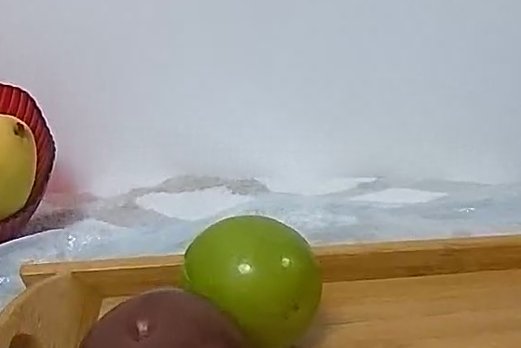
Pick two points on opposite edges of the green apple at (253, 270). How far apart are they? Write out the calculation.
Real span ≈ 5.9 cm
Edge pixels: (208, 226), (311, 326)
Span in pixels = √((311 - 208)² + (326 - 226)²) = 144 px
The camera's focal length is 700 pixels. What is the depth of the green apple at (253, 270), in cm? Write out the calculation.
Depth = focal length × real span / span in pixels = 700 × 5.9 / 144 = 28.7 cm
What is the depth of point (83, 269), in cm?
32.9
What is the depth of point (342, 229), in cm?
48.0
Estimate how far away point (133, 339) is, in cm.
22.5
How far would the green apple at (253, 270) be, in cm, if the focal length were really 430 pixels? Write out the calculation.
Depth = focal length × real span / span in pixels = 430 × 5.9 / 144 = 17.6 cm
